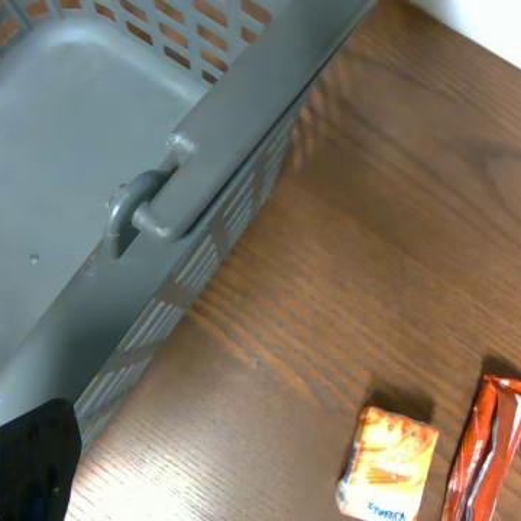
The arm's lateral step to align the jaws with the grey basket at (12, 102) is 23.7 cm to the left.
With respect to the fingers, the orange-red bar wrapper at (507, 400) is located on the right.
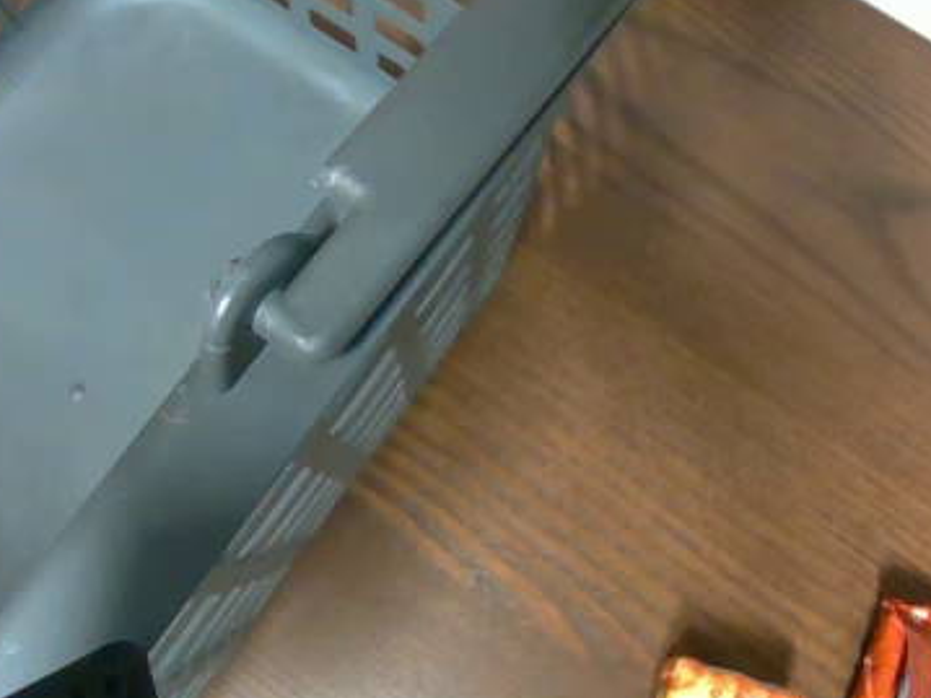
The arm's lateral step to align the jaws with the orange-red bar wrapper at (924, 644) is 15.6 cm to the right.
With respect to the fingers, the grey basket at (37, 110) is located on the left.
